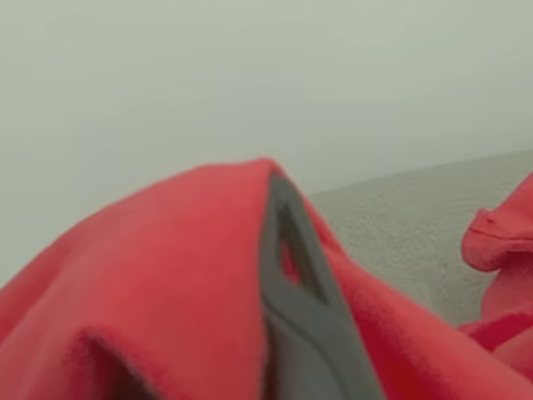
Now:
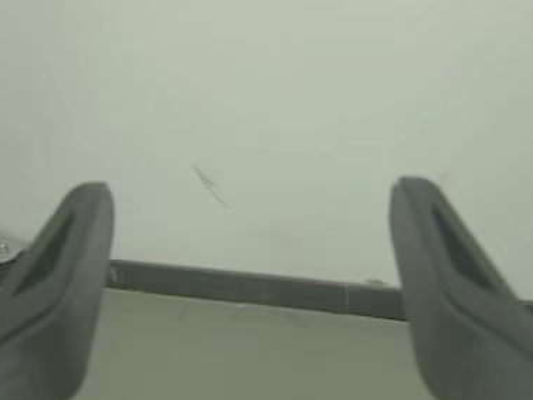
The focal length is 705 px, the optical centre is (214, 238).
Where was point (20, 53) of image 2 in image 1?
out of view
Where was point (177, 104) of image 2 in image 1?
out of view
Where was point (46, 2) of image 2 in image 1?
out of view
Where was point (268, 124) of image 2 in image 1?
out of view
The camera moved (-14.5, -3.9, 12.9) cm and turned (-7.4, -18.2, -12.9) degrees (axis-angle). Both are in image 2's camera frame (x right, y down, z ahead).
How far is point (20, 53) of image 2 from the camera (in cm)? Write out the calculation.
Match in image 1: out of view, so can't triangulate
Estimated depth ≈ 86.9 cm
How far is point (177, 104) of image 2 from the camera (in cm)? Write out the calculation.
Match in image 1: out of view, so can't triangulate
Estimated depth ≈ 83.3 cm
